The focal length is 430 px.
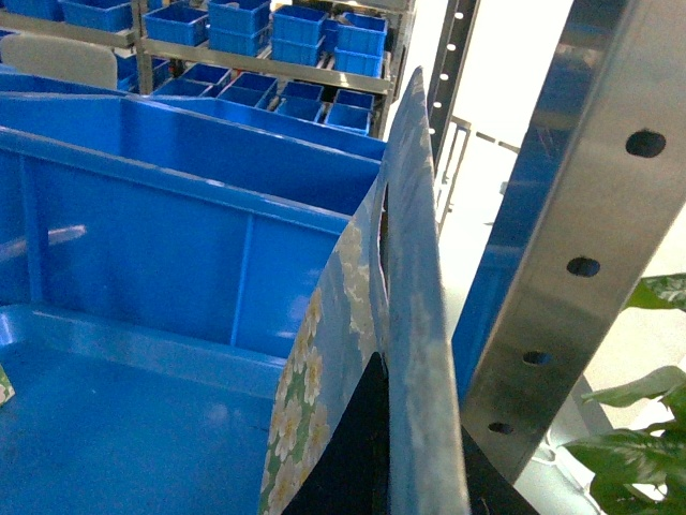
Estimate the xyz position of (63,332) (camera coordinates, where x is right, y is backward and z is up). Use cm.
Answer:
(-26.2, -38.3, -5.9)

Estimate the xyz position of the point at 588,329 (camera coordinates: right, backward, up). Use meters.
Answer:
(0.102, -0.185, -0.027)

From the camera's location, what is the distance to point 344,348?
0.420ft

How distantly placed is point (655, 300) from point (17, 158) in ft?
3.212

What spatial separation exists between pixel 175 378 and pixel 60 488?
0.116 metres

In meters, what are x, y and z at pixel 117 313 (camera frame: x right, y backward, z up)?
(-0.215, -0.387, -0.043)

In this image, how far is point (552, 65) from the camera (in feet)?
0.572

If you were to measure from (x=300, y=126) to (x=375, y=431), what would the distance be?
903 millimetres

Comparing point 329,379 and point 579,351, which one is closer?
point 329,379

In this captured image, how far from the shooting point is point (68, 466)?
29.3 cm

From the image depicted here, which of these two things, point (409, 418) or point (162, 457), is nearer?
point (409, 418)

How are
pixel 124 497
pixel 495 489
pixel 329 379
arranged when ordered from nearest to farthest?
pixel 495 489 → pixel 329 379 → pixel 124 497

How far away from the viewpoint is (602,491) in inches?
36.83

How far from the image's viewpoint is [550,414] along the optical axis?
8.37 inches

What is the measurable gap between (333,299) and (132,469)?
9.86 inches

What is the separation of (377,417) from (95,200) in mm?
350

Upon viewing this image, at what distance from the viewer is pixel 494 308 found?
7.60 inches

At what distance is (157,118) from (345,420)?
0.690 metres

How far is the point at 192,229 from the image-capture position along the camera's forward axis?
0.346 metres

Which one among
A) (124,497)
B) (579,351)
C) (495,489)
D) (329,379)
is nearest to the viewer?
(495,489)

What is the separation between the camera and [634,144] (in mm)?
147

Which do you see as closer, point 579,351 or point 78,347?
point 579,351

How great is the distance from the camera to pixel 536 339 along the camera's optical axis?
190 millimetres
